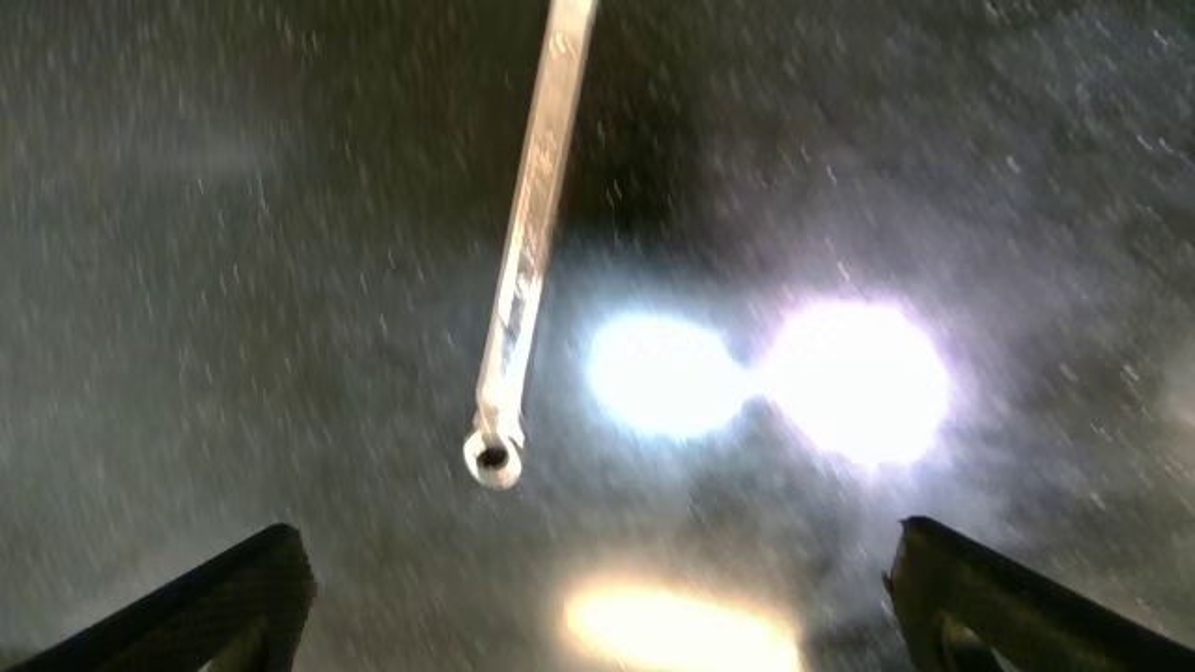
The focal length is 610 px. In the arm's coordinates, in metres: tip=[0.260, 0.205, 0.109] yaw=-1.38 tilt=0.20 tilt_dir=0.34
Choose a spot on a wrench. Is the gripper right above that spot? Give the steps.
Wrench: pixel (495, 439)
Going straight down, the gripper lands at: (615, 367)
Gap right in the image ≈ -0.040 m
Gap up in the image ≈ -0.027 m
Image right, in the arm's axes = (cos(yaw), sin(yaw)) = (cos(-1.38), sin(-1.38)) = (0.190, -0.982)
Image up, in the arm's axes = (-sin(yaw), cos(yaw)) = (0.982, 0.190)
Move = gap right · image right + gap up · image up = -0.040 · (0.190, -0.982) + (-0.027) · (0.982, 0.190) = (-0.034, 0.034) m
Goal = tip + move = (0.260, 0.205) + (-0.034, 0.034) = (0.226, 0.239) m
Length of the move = √((-0.034)² + 0.034²) = 0.048 m
Lined up (within 0.02 m)? 0.048 ≥ 0.02, so no
